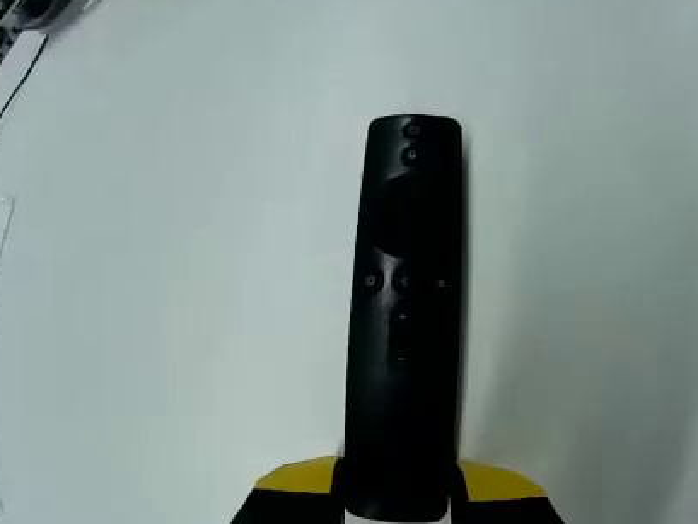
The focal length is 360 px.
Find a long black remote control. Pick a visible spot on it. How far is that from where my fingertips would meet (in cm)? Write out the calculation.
Where the fingertips would meet: pixel (395, 419), depth ~ 12.4 cm
Long black remote control: pixel (408, 253), depth ~ 11.1 cm
Ahead = object depth - fingertip depth = 11.1 - 12.4 = -1.3 cm
Right of the fingertips ~ 0.5 cm
Down from the fingertips ~ -5.9 cm
Total distance = sqrt(ahead**2 + right**2 + down**2) = sqrt((-1.3)**2 + 0.5**2 + (-5.9)**2) = 6.1 cm
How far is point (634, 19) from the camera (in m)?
0.15
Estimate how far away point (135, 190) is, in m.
0.15
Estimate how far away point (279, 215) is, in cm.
14.0
